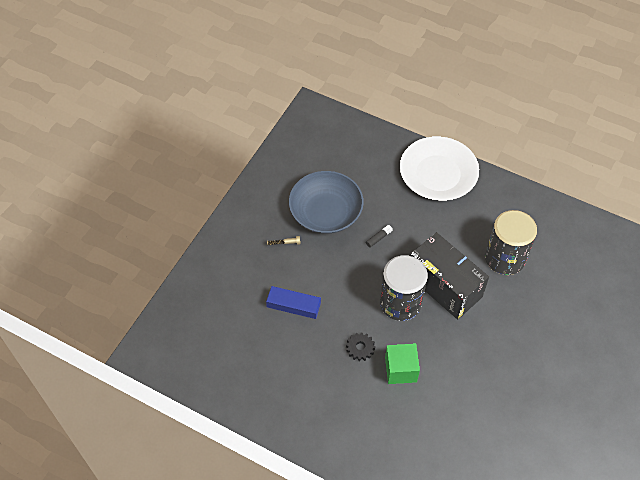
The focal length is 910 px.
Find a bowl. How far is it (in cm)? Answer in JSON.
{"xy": [326, 202], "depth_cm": 172.6}
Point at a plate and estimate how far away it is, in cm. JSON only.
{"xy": [439, 168], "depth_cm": 176.9}
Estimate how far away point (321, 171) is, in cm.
172.8
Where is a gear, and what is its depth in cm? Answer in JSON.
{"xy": [358, 352], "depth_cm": 155.6}
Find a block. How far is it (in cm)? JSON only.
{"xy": [293, 302], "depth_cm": 159.0}
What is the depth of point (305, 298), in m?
1.595
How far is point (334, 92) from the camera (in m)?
3.065
